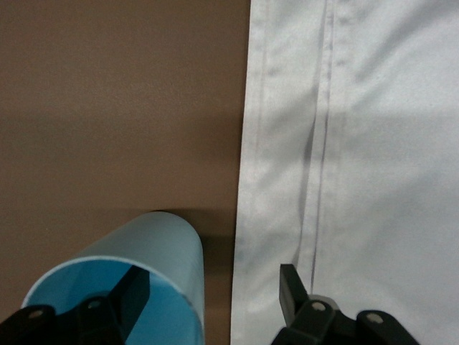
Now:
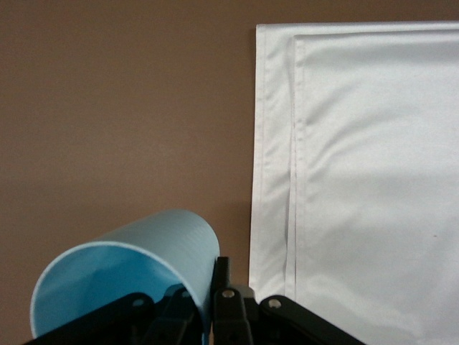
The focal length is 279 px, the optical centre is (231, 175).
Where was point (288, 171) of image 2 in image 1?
[313, 91]
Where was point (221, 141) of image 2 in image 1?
[184, 25]
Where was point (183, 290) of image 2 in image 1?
on the gripper
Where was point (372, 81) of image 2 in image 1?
out of view
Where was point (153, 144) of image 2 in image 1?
[48, 26]
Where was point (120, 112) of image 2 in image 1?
out of view
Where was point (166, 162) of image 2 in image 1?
[77, 67]
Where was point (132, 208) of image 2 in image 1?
[21, 155]
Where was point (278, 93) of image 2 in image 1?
out of view
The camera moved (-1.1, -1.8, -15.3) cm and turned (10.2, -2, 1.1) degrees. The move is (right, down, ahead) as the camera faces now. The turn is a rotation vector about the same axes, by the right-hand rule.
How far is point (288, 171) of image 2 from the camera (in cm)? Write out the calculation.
Match in image 1: (313, 91)
Lens distortion: small
Corrected for the turn = (313, 91) rotated by (-10.2, 2, -1.1) degrees = (319, 141)
Shift in x = 319 - 288 = 31 px
Pixels from centre = 319 - 231 = 88 px
Depth = (focal length * move right - pixels from centre * move ahead) / shift = (279 * (-1.1) - 88 * (-15.3)) / 31 = (-306.9 - (-1346.4)) / 31 = 1039.5 / 31 = 33.5 cm
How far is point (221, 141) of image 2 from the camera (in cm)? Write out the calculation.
Match in image 1: (184, 25)
Lens distortion: small
Corrected for the turn = (184, 25) rotated by (-10.2, 2, -1.1) degrees = (195, 85)
Shift in y = 85 - 141 = -56 px
Pixels from centre = 85 - 175 = -90 px
Depth = (focal length * move down - pixels from centre * move ahead) / shift = (279 * (-1.8) - (-90) * (-15.3)) / (-56) = (-502.2 - 1377) / (-56) = -1879.2 / (-56) = 33.6 cm
